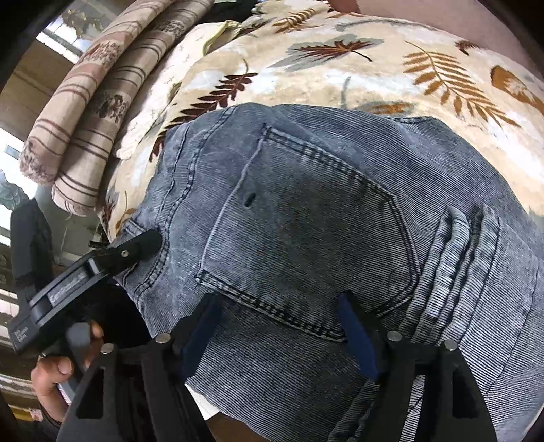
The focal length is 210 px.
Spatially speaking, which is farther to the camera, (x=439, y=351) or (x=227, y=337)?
(x=227, y=337)

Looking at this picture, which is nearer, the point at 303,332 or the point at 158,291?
the point at 303,332

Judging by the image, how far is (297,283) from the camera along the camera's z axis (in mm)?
111

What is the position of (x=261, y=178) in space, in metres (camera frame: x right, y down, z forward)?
(-0.009, -0.036, 0.121)

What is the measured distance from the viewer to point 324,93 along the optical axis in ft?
0.545

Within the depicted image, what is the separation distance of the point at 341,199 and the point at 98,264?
0.501ft

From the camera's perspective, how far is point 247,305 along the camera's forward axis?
0.367ft

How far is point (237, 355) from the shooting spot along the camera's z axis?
0.338 feet

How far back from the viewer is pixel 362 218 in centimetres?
11.0

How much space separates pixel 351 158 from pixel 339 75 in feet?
0.449

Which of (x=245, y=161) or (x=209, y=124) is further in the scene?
(x=209, y=124)

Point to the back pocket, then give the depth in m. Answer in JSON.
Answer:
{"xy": [306, 231], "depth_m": 0.114}

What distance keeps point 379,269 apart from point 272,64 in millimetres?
302

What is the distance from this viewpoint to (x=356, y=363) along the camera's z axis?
0.300 feet

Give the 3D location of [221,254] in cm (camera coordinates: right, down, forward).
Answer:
(-3.1, 0.9, 11.8)

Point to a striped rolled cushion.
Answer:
(88, 129)

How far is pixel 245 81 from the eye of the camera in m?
0.229

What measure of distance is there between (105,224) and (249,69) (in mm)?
379

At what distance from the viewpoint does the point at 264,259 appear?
11.5 centimetres
